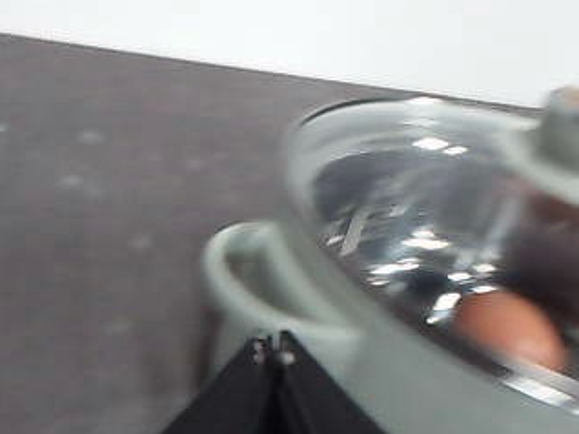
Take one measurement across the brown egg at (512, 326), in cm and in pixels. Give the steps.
True size ≈ 4.8 cm
Edge pixels: (462, 306), (563, 347)
Apparent size = √((563 − 462)² + (347 − 306)²) = 109 px
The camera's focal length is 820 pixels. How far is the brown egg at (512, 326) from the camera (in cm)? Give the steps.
Distance = focal length × true size ÷ apparent size = 820 × 4.8 ÷ 109 = 36.1 cm
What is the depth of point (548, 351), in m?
0.37
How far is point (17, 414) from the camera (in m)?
0.38
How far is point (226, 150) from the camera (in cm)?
67.2
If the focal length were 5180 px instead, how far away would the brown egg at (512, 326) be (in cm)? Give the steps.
Distance = focal length × true size ÷ apparent size = 5180 × 4.8 ÷ 109 = 228.1 cm
